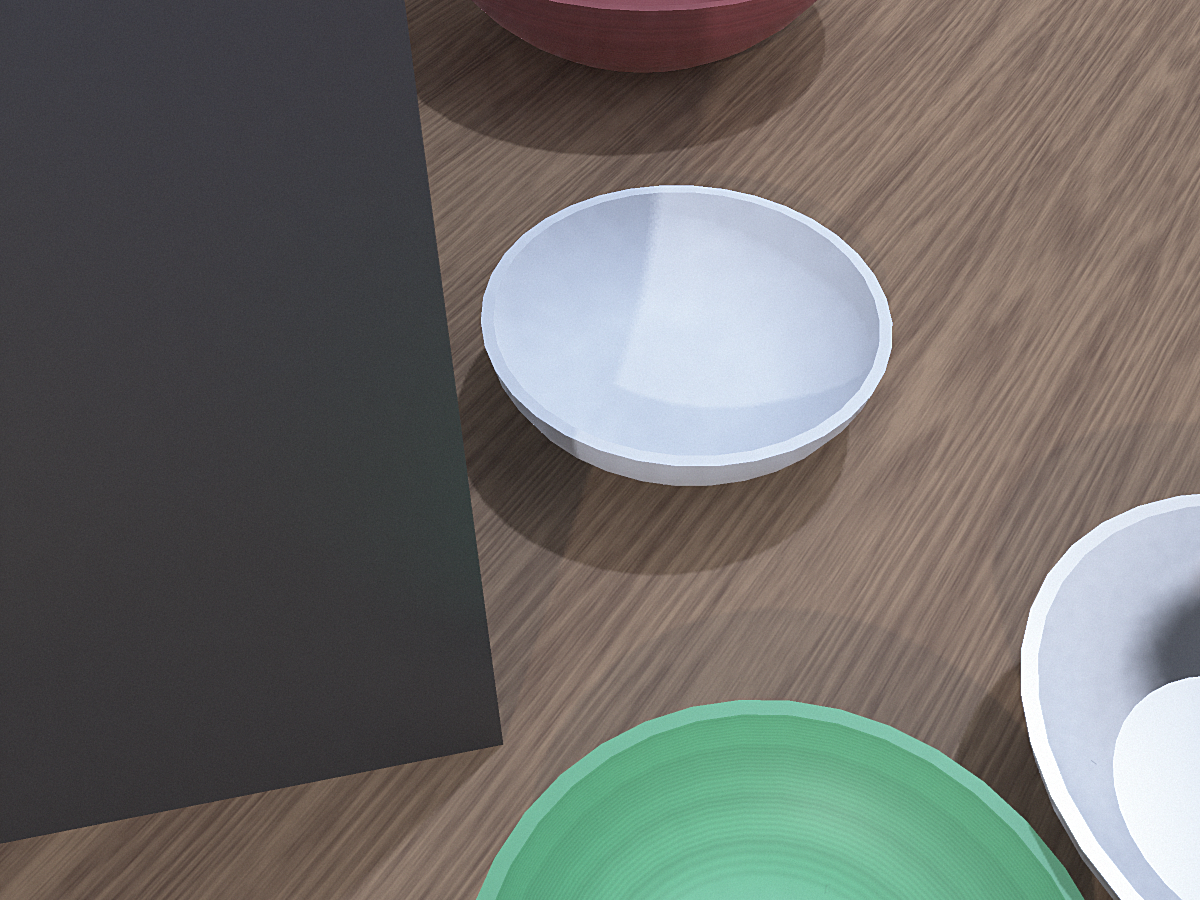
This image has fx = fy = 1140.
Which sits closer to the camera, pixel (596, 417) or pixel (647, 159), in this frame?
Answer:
pixel (596, 417)
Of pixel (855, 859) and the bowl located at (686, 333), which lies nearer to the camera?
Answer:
pixel (855, 859)
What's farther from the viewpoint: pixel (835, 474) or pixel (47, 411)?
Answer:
pixel (835, 474)
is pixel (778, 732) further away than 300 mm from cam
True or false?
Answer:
False.
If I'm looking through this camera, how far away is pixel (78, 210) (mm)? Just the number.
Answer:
122
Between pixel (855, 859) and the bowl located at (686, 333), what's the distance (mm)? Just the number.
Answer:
146
